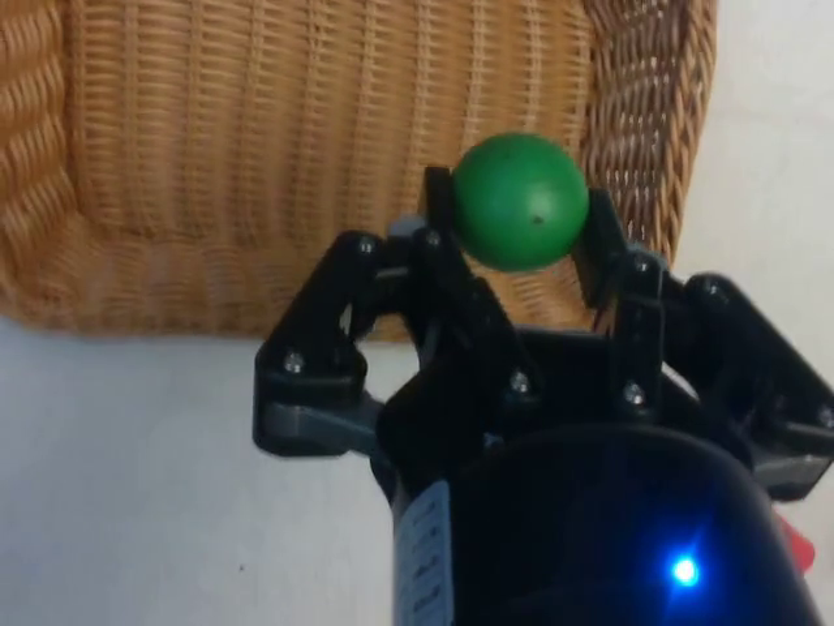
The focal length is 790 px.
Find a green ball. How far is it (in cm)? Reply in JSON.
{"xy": [519, 188], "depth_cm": 20.4}
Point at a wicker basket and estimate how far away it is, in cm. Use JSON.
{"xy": [192, 144], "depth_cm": 36.1}
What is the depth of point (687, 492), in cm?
11.3
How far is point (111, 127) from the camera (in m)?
0.35
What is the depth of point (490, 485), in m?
0.12
